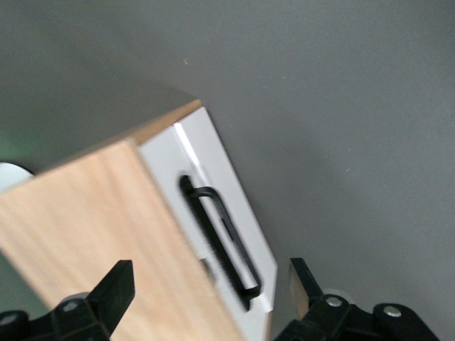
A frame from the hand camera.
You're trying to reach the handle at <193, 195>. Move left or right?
left
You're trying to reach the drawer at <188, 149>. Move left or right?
left
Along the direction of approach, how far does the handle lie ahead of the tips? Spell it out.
fifteen centimetres
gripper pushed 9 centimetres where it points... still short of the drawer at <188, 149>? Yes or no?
yes
